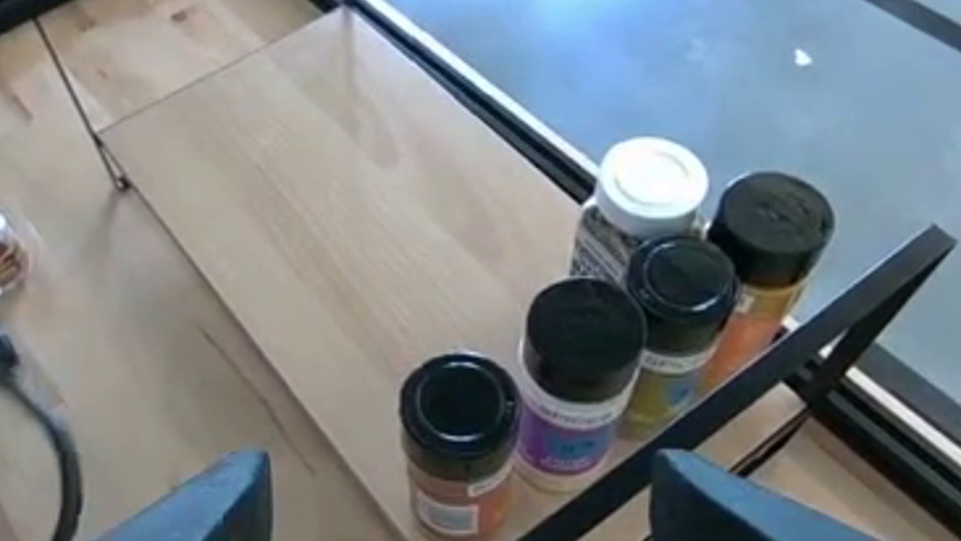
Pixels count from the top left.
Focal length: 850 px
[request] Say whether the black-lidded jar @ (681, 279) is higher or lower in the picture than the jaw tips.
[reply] higher
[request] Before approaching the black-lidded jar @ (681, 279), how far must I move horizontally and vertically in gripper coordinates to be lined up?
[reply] 0.103 m to the right / 0.039 m down
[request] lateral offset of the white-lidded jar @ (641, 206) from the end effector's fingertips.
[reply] 0.094 m to the right
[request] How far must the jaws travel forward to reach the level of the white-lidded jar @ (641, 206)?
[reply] 0.251 m
